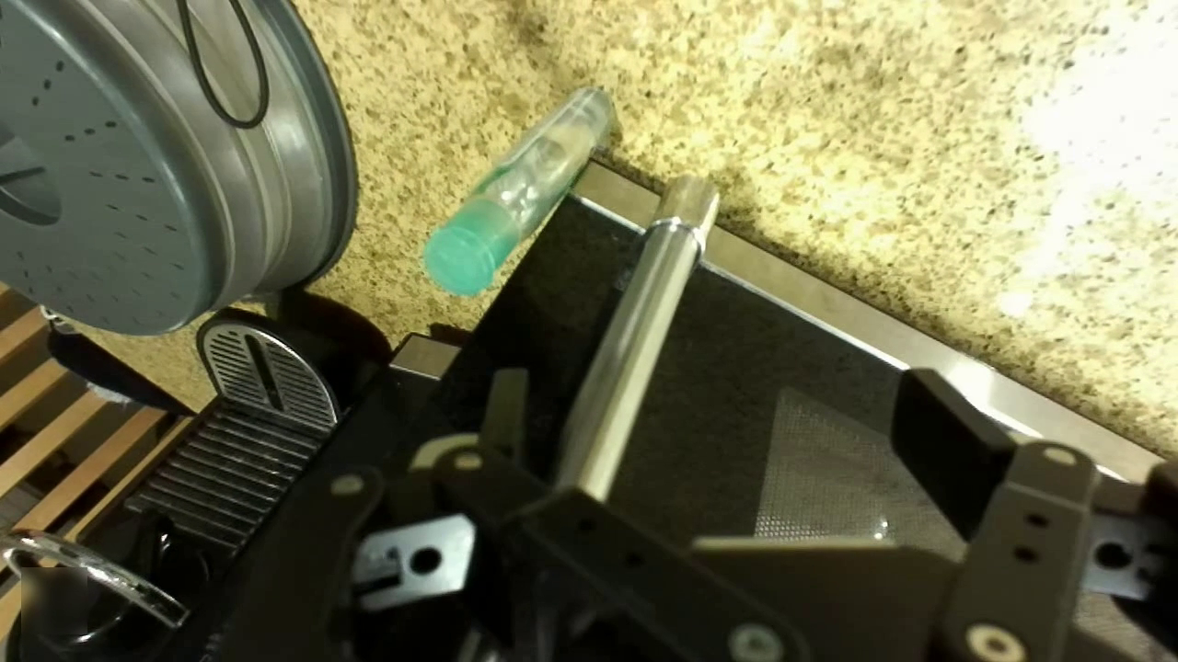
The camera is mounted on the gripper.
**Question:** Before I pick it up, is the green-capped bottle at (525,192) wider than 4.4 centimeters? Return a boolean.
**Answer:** false

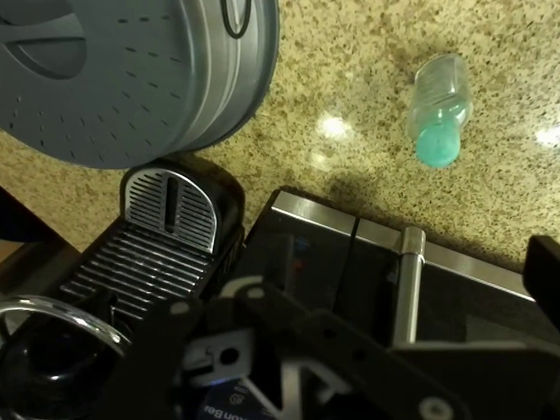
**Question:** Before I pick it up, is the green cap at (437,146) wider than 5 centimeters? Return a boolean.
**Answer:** false

